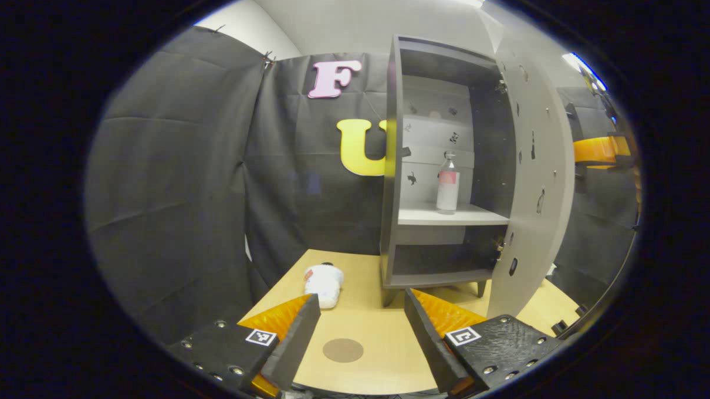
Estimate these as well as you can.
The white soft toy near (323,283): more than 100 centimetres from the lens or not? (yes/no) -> No.
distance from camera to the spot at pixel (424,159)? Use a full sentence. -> In camera coordinates, the spot at pixel (424,159) has a depth of 70.8 centimetres.
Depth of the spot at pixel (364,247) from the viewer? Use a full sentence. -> In camera coordinates, the spot at pixel (364,247) has a depth of 96.9 centimetres.
